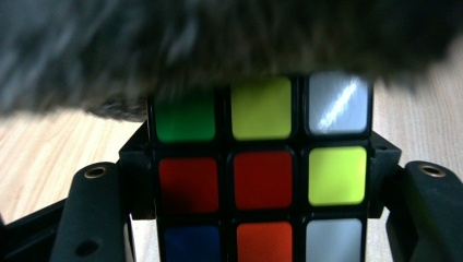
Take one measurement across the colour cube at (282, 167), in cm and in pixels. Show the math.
Actual span ≈ 6.2 cm
Edge pixels: (154, 167), (368, 167)
Span in pixels = 368 - 154 = 214 px
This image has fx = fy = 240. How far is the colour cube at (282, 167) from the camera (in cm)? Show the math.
Distance from the camera = focal length * actual span / span in pixels = 240 * 6.2 / 214 = 7.0 cm
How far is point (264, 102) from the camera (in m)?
0.07
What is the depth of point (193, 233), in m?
0.07
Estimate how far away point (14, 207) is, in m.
0.20
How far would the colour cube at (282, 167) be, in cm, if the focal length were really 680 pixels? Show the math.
Distance from the camera = focal length * actual span / span in pixels = 680 * 6.2 / 214 = 19.7 cm
